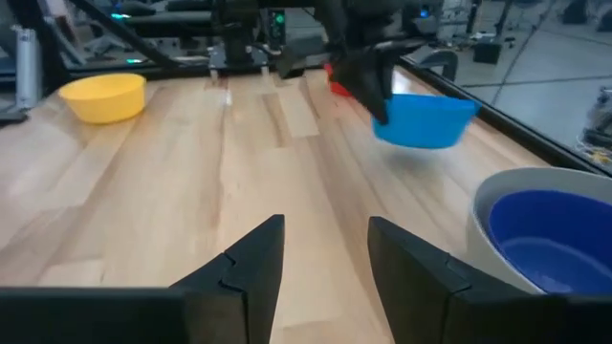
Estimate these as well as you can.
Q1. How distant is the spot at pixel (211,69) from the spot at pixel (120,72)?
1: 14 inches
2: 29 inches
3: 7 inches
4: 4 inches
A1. 3

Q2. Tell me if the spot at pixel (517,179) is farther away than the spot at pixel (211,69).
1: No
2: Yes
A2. 1

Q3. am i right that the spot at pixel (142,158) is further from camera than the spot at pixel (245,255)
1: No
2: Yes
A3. 2

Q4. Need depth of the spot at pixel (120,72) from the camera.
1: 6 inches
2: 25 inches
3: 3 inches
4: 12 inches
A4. 2

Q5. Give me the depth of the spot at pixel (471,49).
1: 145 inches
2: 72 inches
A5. 1

